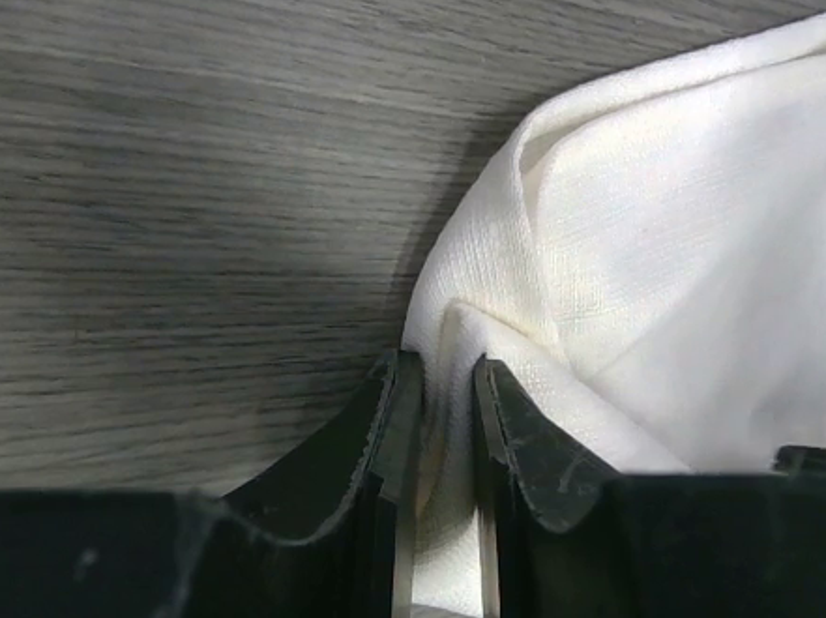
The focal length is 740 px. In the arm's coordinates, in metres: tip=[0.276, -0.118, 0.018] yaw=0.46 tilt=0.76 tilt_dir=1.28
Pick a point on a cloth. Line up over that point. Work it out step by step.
Cloth: pixel (690, 253)
Where the gripper would land: (441, 369)
Offset right in the image ≈ 0.078 m
Offset up in the image ≈ 0.011 m
Image right, in the arm's axes = (cos(yaw), sin(yaw)) = (cos(0.46), sin(0.46)) = (0.896, 0.444)
Image up, in the arm's axes = (-sin(yaw), cos(yaw)) = (-0.444, 0.896)
Move = offset right * image right + offset up * image up = 0.078 * (0.896, 0.444) + 0.011 * (-0.444, 0.896) = (0.065, 0.044) m
Goal = tip + move = (0.276, -0.118) + (0.065, 0.044) = (0.341, -0.074) m
Length of the move = sqrt(0.065^2 + 0.044^2) = 0.078 m
Lined up to begin with (within 0.02 m)? 0.078 >= 0.02, so no
